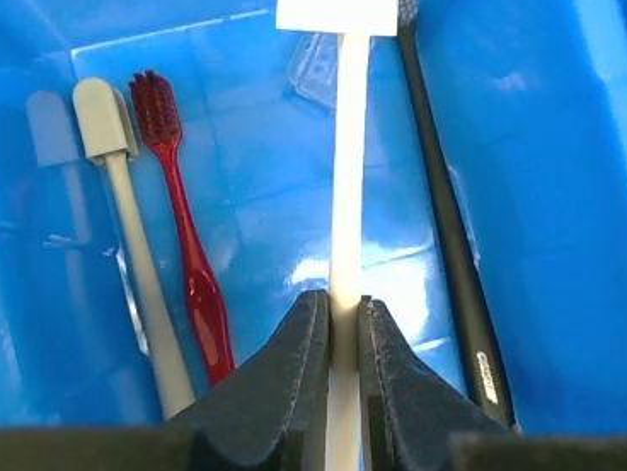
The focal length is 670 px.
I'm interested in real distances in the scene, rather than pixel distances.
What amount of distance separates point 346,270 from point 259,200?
4.41 inches

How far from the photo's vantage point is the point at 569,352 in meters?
0.19

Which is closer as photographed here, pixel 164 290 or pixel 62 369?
pixel 62 369

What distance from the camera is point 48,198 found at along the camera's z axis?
180 mm

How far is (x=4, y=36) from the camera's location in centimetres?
17.6

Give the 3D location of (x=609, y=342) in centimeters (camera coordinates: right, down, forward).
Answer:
(7.6, 2.7, 16.8)

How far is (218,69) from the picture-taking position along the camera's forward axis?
0.24 meters

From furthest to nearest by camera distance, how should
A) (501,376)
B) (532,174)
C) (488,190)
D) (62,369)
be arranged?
(501,376) > (488,190) > (532,174) > (62,369)

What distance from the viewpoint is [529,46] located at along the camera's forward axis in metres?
0.17

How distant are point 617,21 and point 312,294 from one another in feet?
0.30

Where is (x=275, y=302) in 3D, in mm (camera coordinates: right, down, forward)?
(-13, 24, 241)

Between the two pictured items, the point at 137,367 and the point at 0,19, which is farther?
the point at 137,367

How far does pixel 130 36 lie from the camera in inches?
9.44

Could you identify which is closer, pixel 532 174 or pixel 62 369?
pixel 62 369

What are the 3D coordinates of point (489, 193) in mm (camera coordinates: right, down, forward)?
(58, -14, 218)

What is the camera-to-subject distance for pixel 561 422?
0.679 feet

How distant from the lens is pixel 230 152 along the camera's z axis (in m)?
0.24

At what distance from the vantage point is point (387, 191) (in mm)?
247

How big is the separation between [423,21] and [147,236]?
0.12m

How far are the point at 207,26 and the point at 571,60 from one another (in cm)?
14.0

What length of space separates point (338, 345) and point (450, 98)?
0.403ft

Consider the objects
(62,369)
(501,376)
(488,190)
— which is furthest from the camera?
(501,376)

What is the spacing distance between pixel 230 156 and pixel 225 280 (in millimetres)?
45
